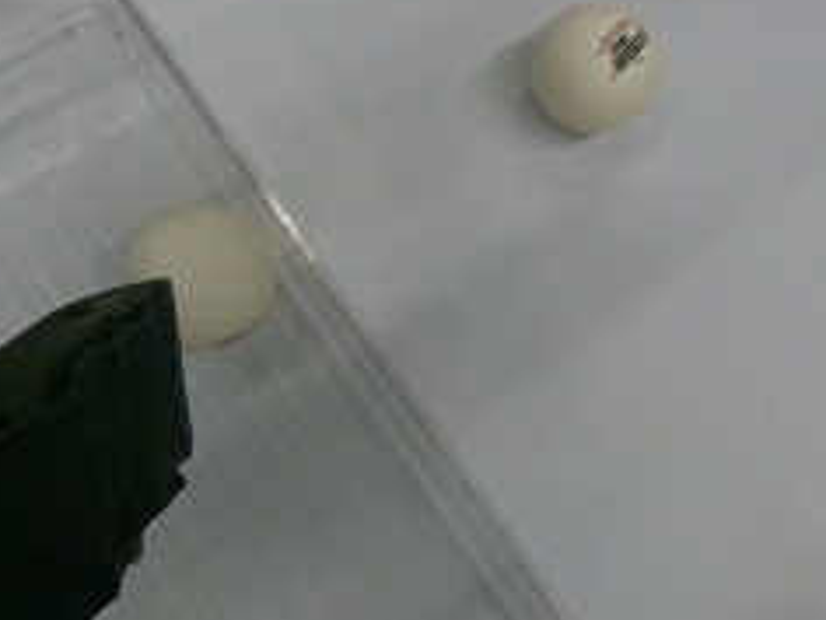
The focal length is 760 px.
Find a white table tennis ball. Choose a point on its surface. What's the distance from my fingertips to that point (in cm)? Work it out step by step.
Where the fingertips would meet: pixel (554, 334), depth ~ 11.4 cm
White table tennis ball: pixel (596, 61), depth ~ 22.3 cm
Ahead = object depth - fingertip depth = 22.3 - 11.4 = 10.9 cm
Right of the fingertips ~ 2.2 cm
Down from the fingertips ~ -7.3 cm
Distance = sqrt(ahead**2 + right**2 + down**2) = sqrt(10.9**2 + 2.2**2 + (-7.3)**2) = 13.3 cm
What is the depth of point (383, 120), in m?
0.249
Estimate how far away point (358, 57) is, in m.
0.254
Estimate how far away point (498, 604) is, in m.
0.218
